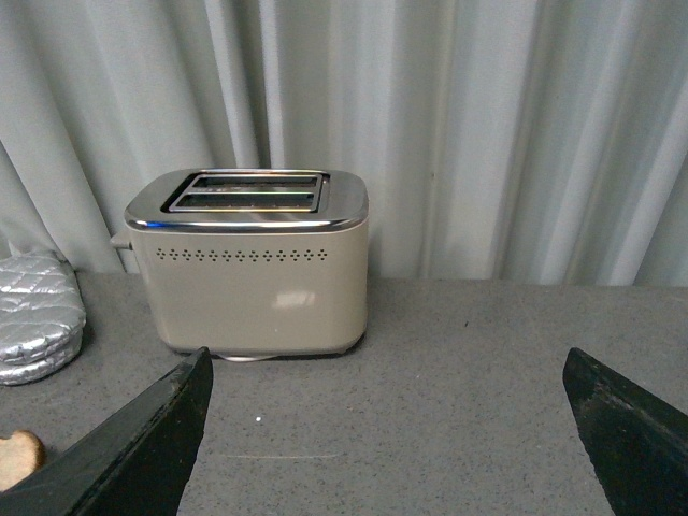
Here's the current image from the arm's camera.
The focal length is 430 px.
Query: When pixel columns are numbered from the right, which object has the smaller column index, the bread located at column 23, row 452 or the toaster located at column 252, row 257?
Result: The toaster
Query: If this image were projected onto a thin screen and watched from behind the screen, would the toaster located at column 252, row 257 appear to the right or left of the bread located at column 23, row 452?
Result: Left
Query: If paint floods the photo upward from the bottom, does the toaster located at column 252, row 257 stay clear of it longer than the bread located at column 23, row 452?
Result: Yes
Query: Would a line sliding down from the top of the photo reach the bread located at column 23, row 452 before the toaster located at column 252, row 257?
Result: No
